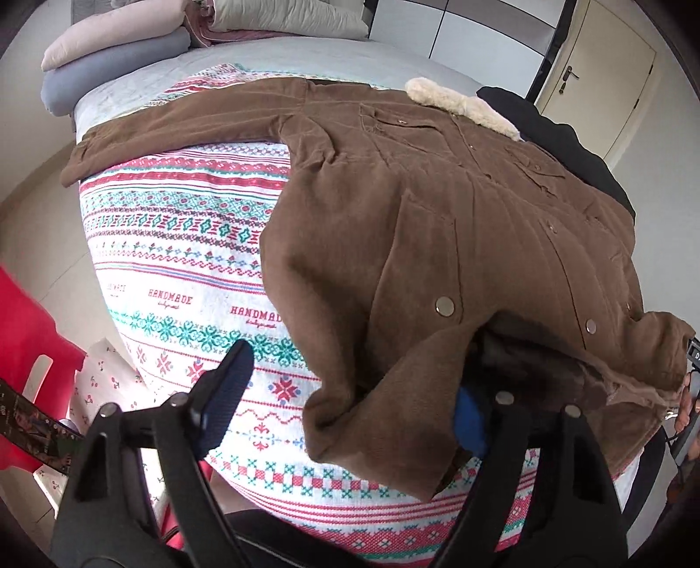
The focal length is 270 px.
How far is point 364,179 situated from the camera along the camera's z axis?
0.201m

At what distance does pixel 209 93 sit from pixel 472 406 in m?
0.471

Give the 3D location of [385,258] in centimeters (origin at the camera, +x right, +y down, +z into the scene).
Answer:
(2.8, -1.2, 16.9)

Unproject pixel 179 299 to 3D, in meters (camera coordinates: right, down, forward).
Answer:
(-0.112, 0.015, 0.163)

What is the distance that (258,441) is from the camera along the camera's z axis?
4.98 inches

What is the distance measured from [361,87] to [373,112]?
0.426 feet

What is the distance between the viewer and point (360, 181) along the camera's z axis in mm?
200

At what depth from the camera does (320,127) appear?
25.2 centimetres

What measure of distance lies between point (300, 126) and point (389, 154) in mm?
102

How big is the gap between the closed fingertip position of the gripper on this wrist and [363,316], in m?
0.030

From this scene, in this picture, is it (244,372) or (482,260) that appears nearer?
(244,372)

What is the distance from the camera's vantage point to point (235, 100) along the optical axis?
0.976 feet

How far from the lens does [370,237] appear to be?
0.569 ft

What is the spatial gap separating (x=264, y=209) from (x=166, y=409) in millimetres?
191

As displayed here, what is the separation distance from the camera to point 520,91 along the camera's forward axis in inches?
53.09

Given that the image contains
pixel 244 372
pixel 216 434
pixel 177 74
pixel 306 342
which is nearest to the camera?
pixel 216 434

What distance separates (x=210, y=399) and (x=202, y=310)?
0.352 ft

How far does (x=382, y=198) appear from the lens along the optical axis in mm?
189

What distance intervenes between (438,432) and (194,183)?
0.905 ft

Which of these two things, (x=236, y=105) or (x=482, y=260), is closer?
(x=482, y=260)

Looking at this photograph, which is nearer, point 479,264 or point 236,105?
point 479,264

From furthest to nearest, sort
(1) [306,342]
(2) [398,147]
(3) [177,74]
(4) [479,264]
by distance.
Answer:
(3) [177,74] > (2) [398,147] > (4) [479,264] > (1) [306,342]

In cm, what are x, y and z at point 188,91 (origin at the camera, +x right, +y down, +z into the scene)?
(-29.5, -36.0, 36.5)

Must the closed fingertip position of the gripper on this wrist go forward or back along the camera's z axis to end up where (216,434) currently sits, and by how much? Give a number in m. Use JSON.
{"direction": "back", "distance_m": 0.062}

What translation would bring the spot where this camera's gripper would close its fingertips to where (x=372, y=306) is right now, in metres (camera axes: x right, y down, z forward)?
(0.018, -0.018, 0.026)

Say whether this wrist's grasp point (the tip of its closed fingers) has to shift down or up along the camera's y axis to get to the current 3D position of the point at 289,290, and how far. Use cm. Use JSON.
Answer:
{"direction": "up", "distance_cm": 2.7}

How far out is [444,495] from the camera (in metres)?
0.113
